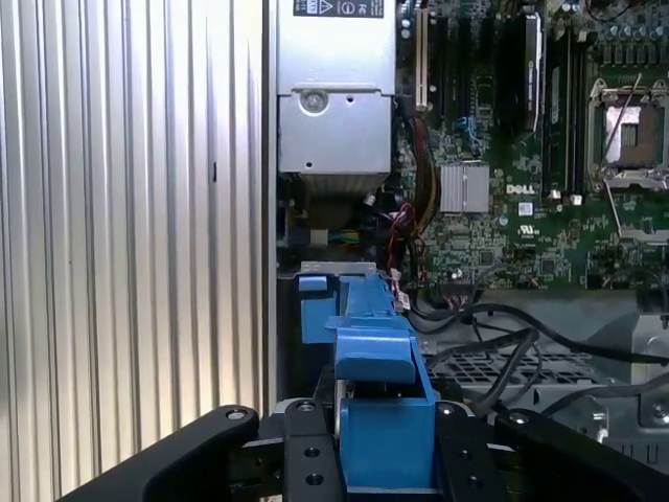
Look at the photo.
1. Would pixel [306, 130] be more than 500mm from the camera in this shot?
no
2. how far apart pixel [306, 130] and pixel [345, 202]
[millimeters] Just the number.
144
3. If you stretched a string from pixel [398, 440] straight to pixel [364, 179], how long would it be? [millimeters] Just the number.
176
4. Checking: how far is pixel [364, 179] from my camera right now? [millimeters] Just the number.
253
5. How far off is pixel [609, 327] from pixel [443, 205]? [millimeters] Just the number.
166
6. Depth reading at pixel [609, 327]? [millimeters] Just the number.
328
7. Is pixel [170, 335] more distant from the camera than 700mm?
no
8. Which is closer to the camera if you compare pixel [398, 440] and pixel [443, 205]?
pixel [398, 440]
